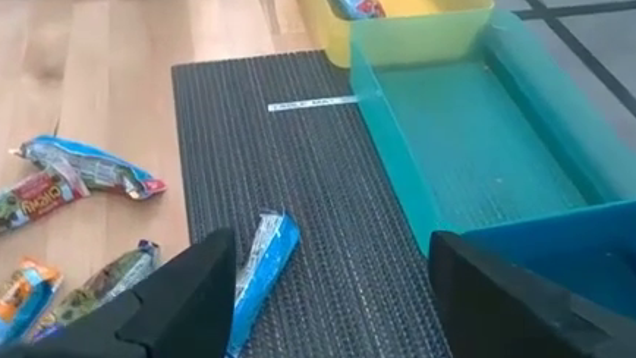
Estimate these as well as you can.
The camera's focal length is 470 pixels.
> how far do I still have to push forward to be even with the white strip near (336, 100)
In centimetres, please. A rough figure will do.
41 centimeters
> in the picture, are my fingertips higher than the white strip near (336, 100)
no
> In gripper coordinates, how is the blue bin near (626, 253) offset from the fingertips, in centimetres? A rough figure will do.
27 centimeters right, then 14 centimeters down, then 25 centimeters forward
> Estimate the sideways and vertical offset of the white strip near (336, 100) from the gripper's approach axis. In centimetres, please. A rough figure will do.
4 centimeters right, then 4 centimeters down
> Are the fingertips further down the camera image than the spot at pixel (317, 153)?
yes
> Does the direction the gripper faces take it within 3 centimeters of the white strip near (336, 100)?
no
